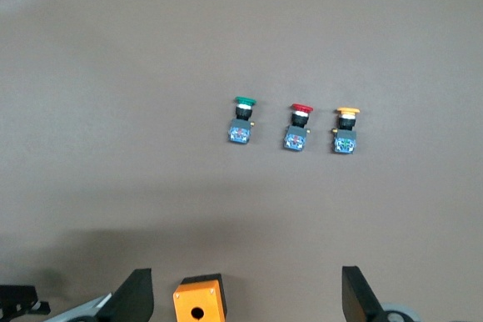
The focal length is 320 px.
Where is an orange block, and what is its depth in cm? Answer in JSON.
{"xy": [198, 296], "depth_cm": 52.9}
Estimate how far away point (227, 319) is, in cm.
59.4
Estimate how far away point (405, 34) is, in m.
0.56
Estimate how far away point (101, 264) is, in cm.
59.6
